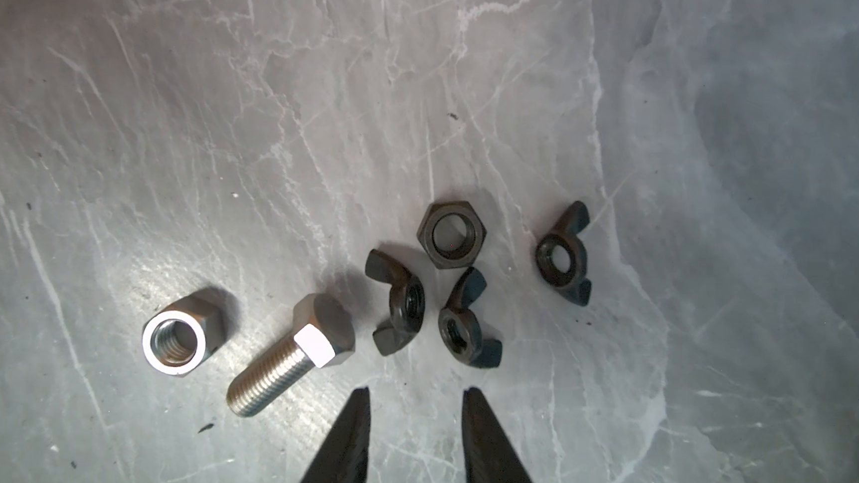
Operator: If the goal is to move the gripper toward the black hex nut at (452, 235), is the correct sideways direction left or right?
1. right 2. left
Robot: 1
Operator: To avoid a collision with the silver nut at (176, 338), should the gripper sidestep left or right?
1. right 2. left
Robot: 1
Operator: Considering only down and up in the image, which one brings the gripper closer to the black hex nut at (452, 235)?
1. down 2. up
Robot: 2
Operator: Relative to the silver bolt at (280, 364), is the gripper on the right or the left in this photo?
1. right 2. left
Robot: 1
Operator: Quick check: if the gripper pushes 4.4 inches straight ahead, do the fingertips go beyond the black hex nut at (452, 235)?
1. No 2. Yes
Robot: 2
